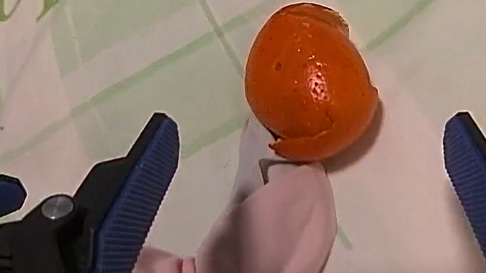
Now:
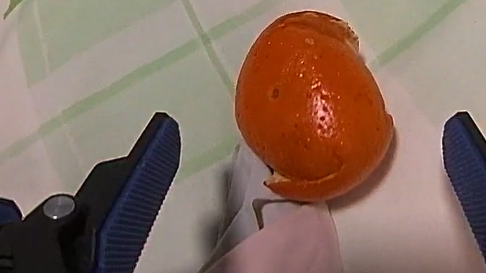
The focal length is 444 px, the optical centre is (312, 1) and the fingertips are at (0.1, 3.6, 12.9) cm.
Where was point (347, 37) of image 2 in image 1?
[338, 24]
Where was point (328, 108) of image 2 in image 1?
[321, 76]
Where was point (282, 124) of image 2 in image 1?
[283, 90]
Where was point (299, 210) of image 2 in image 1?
[298, 169]
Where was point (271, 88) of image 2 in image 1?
[274, 63]
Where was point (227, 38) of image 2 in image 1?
[238, 31]
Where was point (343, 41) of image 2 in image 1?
[334, 26]
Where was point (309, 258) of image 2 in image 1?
[306, 212]
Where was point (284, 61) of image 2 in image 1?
[284, 40]
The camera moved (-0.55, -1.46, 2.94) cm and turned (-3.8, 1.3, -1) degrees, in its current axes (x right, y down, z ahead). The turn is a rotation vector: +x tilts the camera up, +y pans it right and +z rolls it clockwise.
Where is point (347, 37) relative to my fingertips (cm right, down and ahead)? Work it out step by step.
In image 1: (338, 24)
Lens distortion: small
With the camera's turn undone = (338, 24) rotated by (3.8, -1.3, 1) degrees = (328, -5)
Disparity in y = -5 - 37 = -42 px
Pixels from centre = -5 - 1 = -6 px
Depth = (focal length × move down - pixels from centre × move ahead) / disparity = (444 × (-1.46) - (-6) × 2.94) / (-42) = (-648.24 - (-17.64)) / (-42) = -630.6 / (-42) = 15.0 cm
Right of the camera = (x - centre x) × depth / focal length = (347 - 312) × 15.0 / 444 = 1.2 cm
Down from the camera = (y - centre y) × depth / focal length = (37 - 1) × 15.0 / 444 = 1.2 cm
Offset = (right, down, depth) - fingertips = (1.2, 1.2, 15.0) - (0.1, 3.6, 12.9) = (1.1, -2.4, 2.1) cm
Would closing now pinch that exact spot? no
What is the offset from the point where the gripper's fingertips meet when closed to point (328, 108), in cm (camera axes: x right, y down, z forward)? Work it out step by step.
In image 1: (321, 76)
Lens distortion: small
With the camera's turn undone = (321, 76) rotated by (3.8, -1.3, 1) degrees = (310, 46)
Disparity in y = 46 - 108 = -62 px
Pixels from centre = 46 - 1 = 45 px
Depth = (focal length × move down - pixels from centre × move ahead) / disparity = (444 × (-1.46) - 45 × 2.94) / (-62) = (-648.24 - 132.3) / (-62) = -780.54 / (-62) = 12.6 cm
Right of the camera = (x - centre x) × depth / focal length = (328 - 312) × 12.6 / 444 = 0.5 cm
Down from the camera = (y - centre y) × depth / focal length = (108 - 1) × 12.6 / 444 = 3.0 cm
Offset = (right, down, depth) - fingertips = (0.5, 3.0, 12.6) - (0.1, 3.6, 12.9) = (0.4, -0.6, -0.3) cm
Would closing now pinch that exact spot? yes
